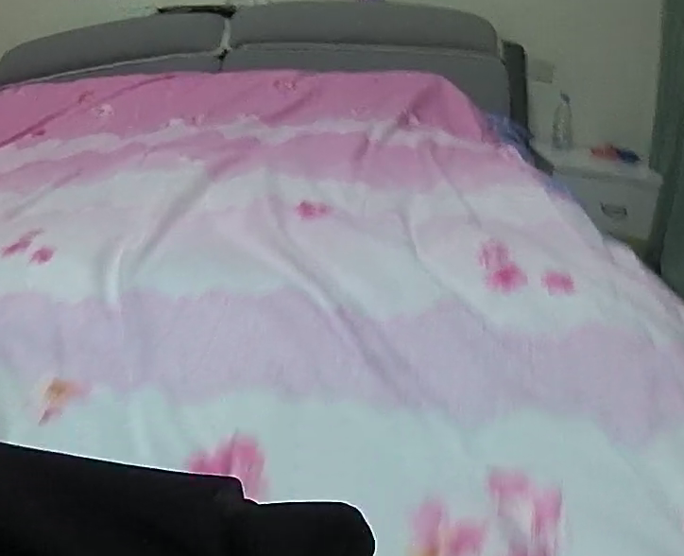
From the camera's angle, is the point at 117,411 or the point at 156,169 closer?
the point at 117,411

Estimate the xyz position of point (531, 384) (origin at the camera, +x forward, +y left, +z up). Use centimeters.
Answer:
(41.0, -14.0, -7.3)

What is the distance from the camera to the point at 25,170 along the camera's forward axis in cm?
105.9

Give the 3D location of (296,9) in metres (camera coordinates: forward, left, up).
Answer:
(1.840, 0.131, 0.926)

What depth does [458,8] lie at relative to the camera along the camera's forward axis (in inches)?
76.50

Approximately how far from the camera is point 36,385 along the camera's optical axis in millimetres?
419

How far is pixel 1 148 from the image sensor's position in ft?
4.179

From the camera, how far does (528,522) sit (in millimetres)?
300

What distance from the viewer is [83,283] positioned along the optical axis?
553 millimetres

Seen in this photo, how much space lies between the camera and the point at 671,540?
270mm

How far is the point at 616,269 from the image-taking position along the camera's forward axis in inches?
22.64

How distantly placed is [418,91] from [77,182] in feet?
2.713

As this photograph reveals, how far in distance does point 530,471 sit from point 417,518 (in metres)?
0.081

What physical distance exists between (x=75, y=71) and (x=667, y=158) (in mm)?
2028

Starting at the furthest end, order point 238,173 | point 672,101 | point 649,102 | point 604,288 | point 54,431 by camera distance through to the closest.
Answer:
point 649,102
point 672,101
point 238,173
point 604,288
point 54,431

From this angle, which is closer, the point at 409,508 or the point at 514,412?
the point at 409,508

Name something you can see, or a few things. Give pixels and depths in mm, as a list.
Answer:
- grey padded headboard (247, 37): 1818 mm

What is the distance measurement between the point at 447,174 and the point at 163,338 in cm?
55.4
